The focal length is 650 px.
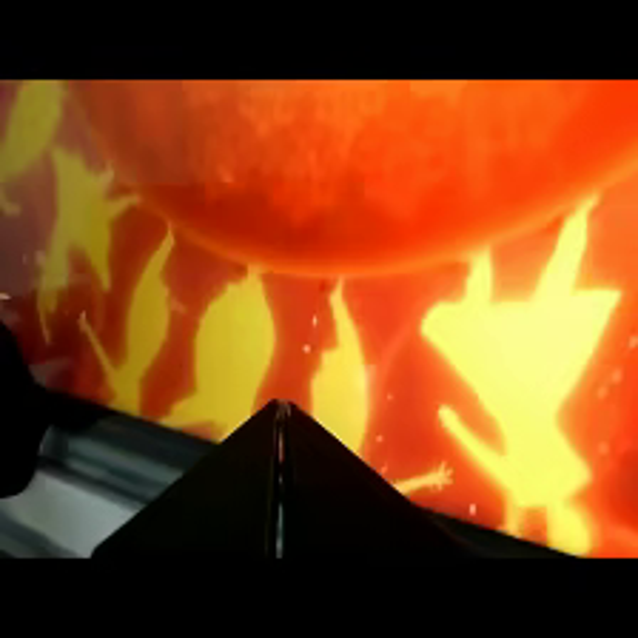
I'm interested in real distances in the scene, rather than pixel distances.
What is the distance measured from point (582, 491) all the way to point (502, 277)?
114 millimetres

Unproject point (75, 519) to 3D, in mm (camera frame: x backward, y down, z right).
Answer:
(-595, 152, -183)

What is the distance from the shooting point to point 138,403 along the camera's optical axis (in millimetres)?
512

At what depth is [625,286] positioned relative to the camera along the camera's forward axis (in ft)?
0.998

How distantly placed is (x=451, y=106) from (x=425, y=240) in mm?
69

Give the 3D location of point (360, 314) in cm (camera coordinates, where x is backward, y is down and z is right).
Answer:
(-38.5, -2.3, 4.9)

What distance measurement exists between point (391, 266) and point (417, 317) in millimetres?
33

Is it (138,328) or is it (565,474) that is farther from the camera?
(138,328)

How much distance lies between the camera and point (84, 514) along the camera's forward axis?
0.585 meters

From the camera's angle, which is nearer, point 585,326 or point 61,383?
point 585,326

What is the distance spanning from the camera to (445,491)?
368 mm

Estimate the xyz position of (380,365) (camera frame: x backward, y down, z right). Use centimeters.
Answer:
(-38.2, 0.7, 6.1)

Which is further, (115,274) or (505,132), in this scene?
(115,274)

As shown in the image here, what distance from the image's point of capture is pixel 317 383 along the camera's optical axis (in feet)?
1.343

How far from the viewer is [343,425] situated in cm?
40.2

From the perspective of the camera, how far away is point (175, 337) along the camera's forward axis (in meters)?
0.478

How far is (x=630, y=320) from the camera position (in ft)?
1.000

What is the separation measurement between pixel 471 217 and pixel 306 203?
102mm

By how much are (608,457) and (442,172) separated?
0.541 ft

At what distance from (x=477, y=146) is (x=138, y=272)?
26.3 cm

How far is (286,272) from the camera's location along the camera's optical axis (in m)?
0.411
